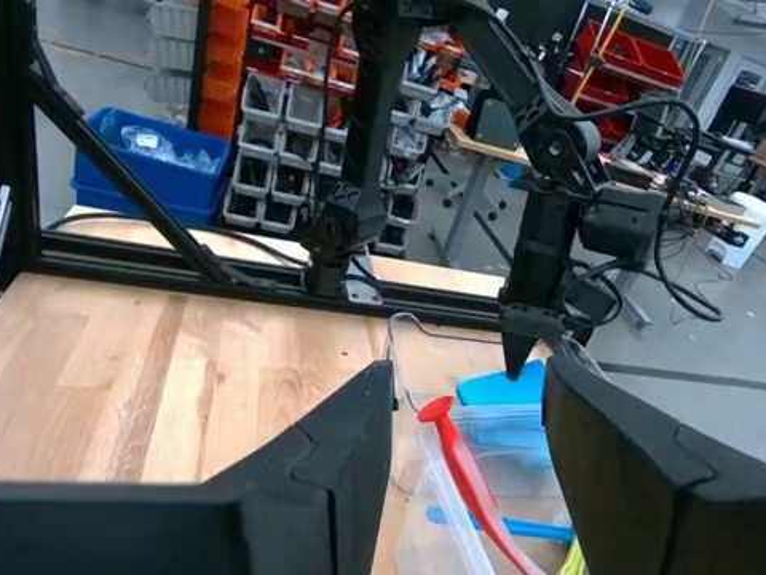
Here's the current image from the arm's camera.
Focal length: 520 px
The left/right gap between the gripper fingers and the red brush measures 1.4in to the right.
For the fingers to point right at the red brush, the wrist-cam view says move down.
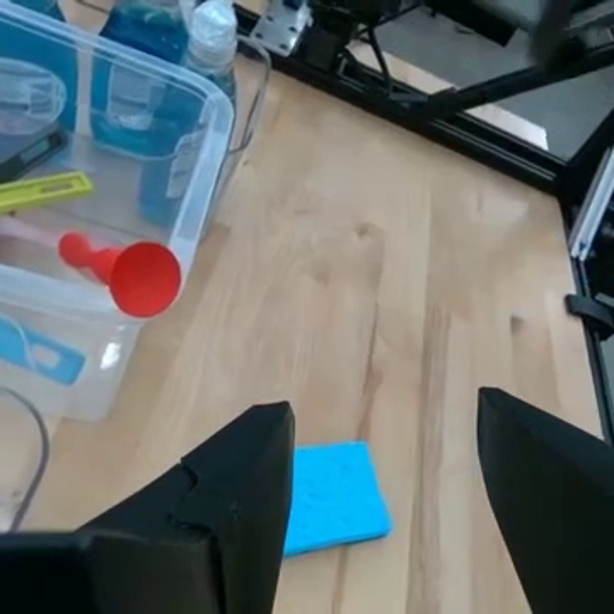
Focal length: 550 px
The left/right gap between the gripper fingers and the light-blue sponge near [336, 505] measures 0.2in to the left.
For the fingers to point right at the light-blue sponge near [336, 505], the wrist-cam view says move down.
